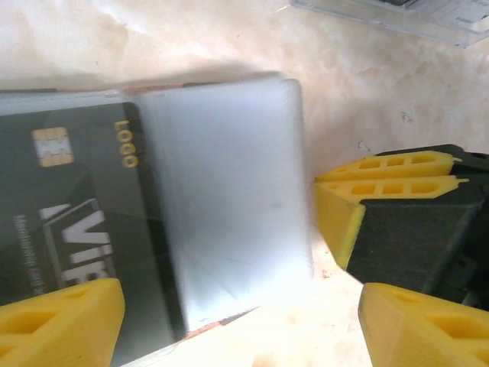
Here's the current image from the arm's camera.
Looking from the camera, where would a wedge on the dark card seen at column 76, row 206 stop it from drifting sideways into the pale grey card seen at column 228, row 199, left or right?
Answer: Right
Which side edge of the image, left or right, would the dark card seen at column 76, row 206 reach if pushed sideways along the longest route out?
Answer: Right
